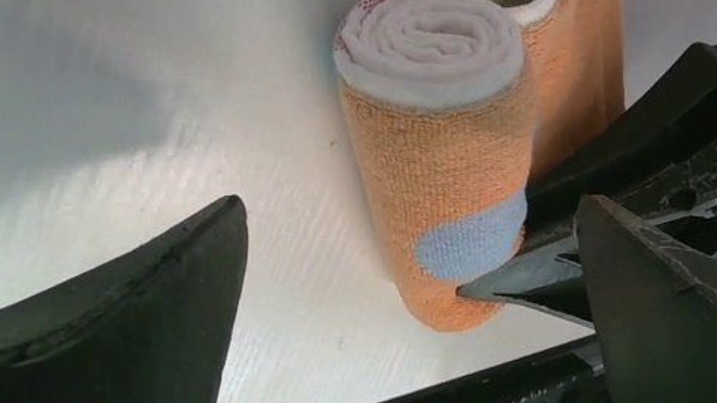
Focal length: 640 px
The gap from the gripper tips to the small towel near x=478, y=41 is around 47 mm.
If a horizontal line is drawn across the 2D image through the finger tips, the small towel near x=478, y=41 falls above it.
